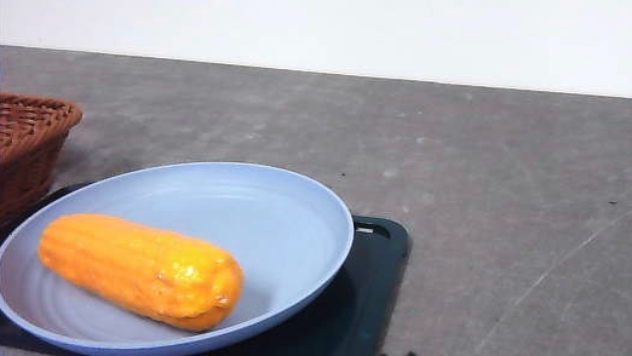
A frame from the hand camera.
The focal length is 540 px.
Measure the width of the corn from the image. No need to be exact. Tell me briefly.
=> Something like 4 cm.
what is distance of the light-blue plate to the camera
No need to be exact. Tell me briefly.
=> 38 cm or so.
